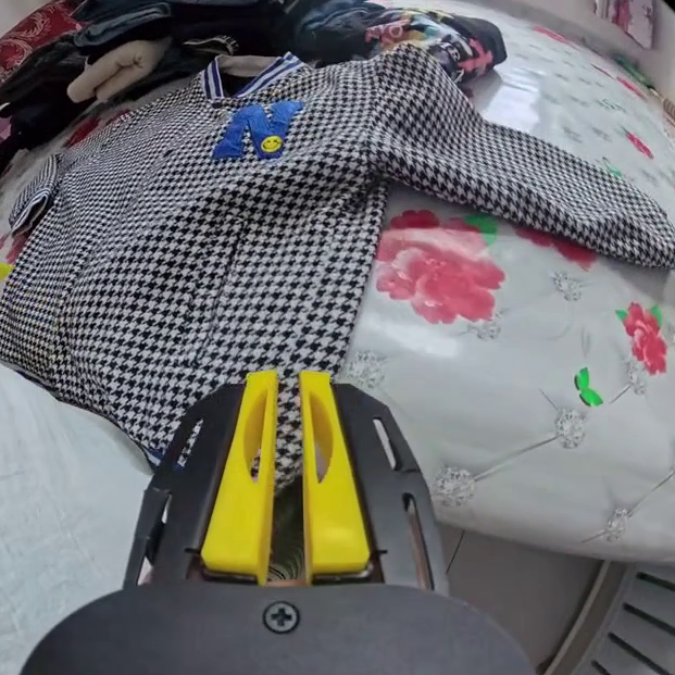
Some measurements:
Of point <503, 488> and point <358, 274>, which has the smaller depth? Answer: Point <503, 488>.
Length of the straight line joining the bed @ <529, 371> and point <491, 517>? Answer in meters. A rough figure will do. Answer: Best guess: 0.14 m.
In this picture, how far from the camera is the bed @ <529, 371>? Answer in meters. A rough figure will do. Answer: It's 0.27 m away.
